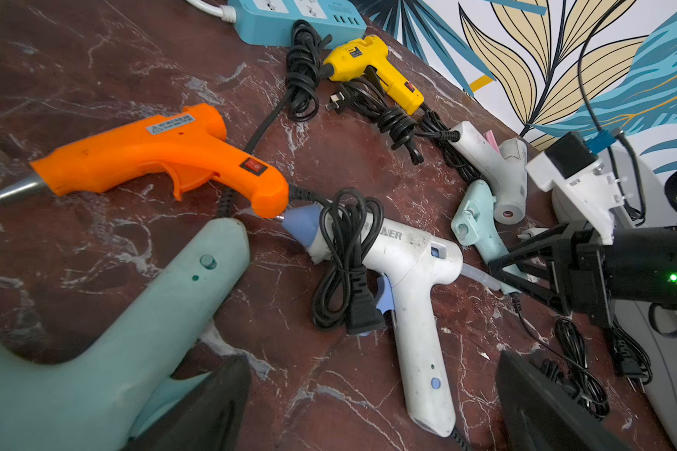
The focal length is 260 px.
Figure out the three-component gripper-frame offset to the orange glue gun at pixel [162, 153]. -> 13.4cm left, then 4.6cm up, then 10.4cm forward
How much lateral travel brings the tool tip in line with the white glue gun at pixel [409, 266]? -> 2.9cm right
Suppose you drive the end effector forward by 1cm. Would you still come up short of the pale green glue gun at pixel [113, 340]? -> yes
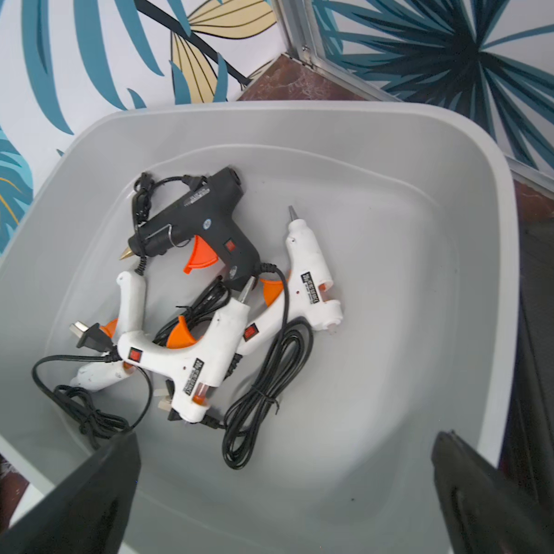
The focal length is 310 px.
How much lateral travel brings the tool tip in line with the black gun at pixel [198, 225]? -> 9.4cm left
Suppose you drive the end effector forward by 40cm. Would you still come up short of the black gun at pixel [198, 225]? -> no
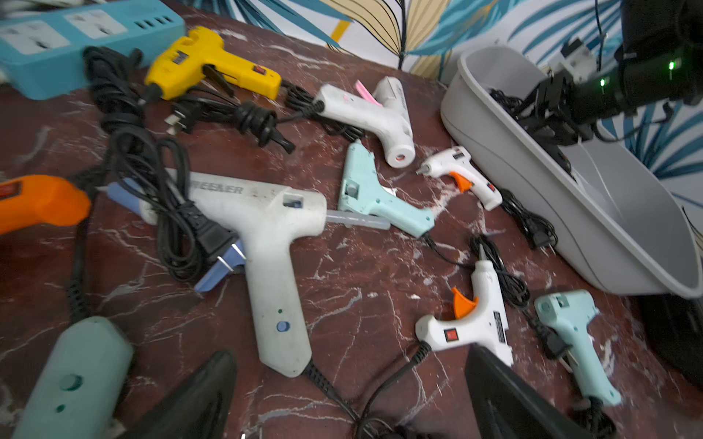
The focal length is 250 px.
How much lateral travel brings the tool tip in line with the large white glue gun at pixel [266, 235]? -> 6.8cm left
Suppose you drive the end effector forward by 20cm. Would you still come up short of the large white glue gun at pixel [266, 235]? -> no
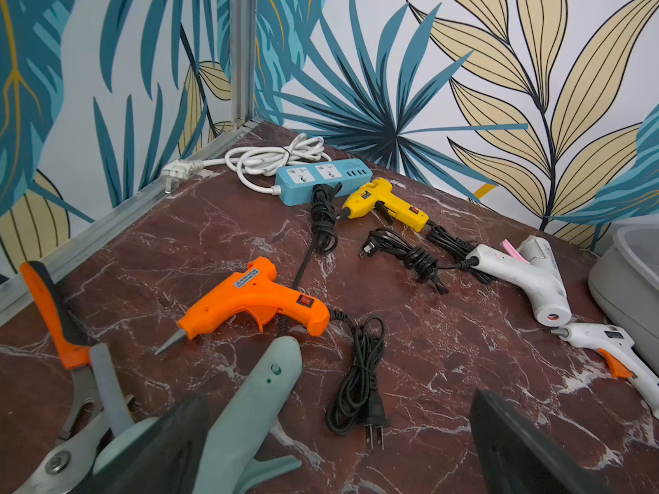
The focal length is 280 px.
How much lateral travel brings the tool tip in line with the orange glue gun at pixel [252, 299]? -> 8.4cm left
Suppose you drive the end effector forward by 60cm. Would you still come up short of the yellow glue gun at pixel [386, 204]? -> no
